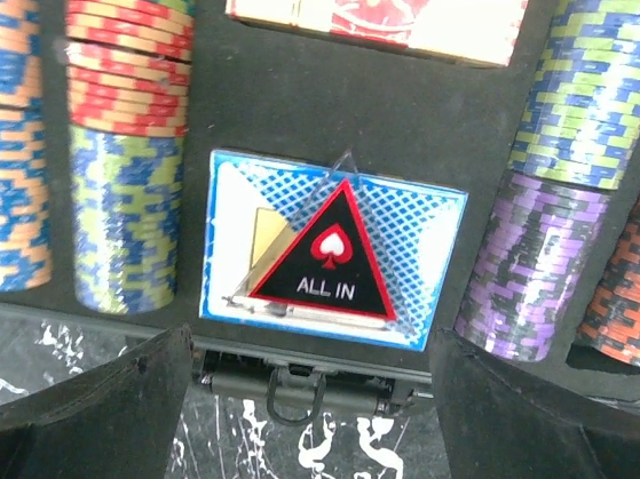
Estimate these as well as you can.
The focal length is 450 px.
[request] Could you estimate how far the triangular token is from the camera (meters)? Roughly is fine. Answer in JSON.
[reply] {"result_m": 0.16}
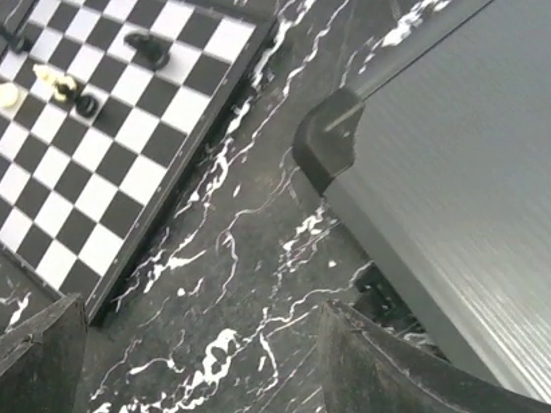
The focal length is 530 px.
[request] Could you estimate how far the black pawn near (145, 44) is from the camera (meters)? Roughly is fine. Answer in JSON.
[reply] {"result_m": 0.46}
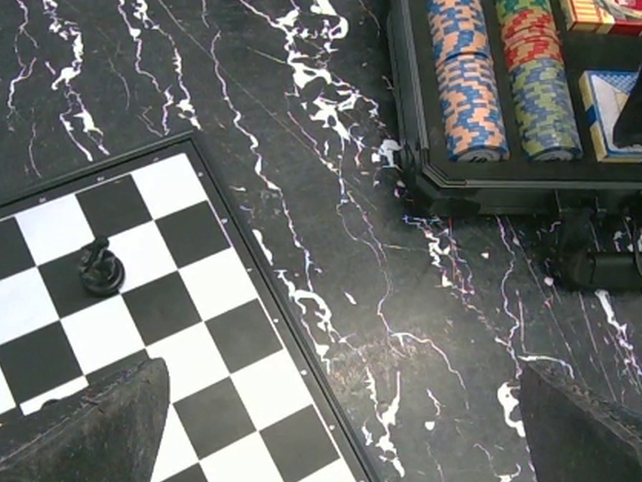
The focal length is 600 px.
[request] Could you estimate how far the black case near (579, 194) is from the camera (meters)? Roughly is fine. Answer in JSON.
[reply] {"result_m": 0.39}
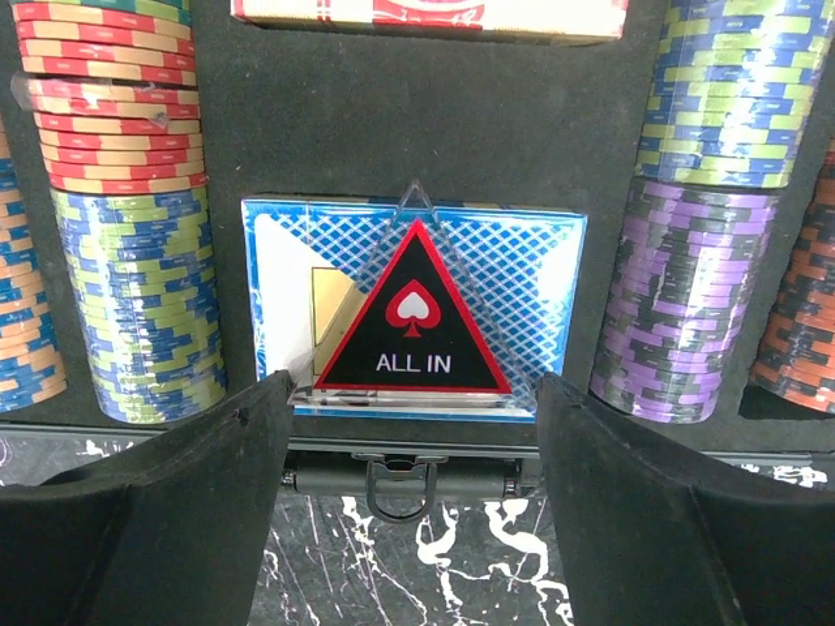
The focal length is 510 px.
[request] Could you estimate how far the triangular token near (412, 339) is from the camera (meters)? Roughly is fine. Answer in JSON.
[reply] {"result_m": 0.14}
